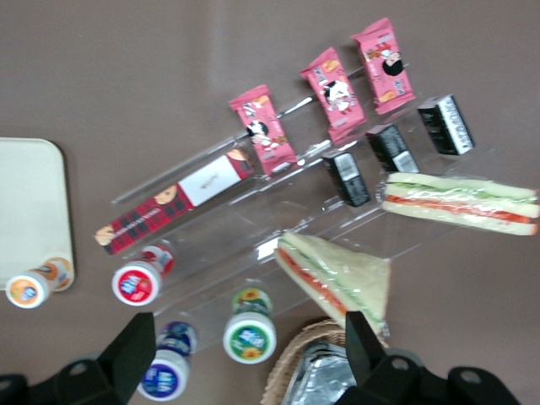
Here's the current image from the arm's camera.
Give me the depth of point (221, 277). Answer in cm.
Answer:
In this image, the depth of point (221, 277) is roughly 57.9 centimeters.
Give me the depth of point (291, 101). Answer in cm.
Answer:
In this image, the depth of point (291, 101) is roughly 52.8 centimeters.
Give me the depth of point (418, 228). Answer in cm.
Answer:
In this image, the depth of point (418, 228) is roughly 57.6 centimeters.
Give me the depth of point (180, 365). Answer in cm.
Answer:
In this image, the depth of point (180, 365) is roughly 36.3 centimeters.
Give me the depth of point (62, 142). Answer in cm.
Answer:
In this image, the depth of point (62, 142) is roughly 53.3 centimeters.
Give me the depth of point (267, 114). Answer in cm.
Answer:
In this image, the depth of point (267, 114) is roughly 46.8 centimeters.
